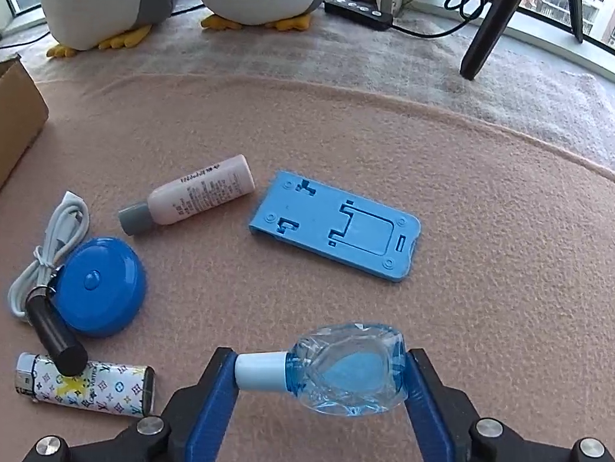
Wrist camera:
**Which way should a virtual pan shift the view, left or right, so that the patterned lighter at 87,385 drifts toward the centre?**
left

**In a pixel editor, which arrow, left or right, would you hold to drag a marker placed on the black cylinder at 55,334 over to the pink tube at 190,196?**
right

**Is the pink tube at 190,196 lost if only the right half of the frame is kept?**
yes

